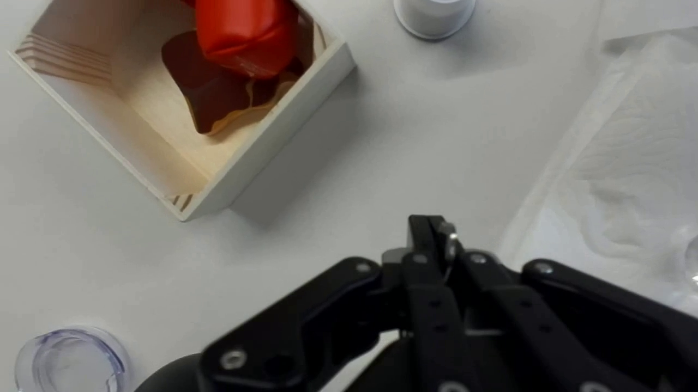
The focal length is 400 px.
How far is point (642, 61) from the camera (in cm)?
22.4
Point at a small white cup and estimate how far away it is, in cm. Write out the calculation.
Pixel: (432, 18)
Edges: (398, 19), (468, 19)
Size in pixels = 468 - 398 = 70 px
Real size ≈ 4.2 cm
Depth = focal length × real size / size in pixels = 400 × 4.2 / 70 = 24.0 cm
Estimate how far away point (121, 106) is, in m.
0.263
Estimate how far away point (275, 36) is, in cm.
20.6
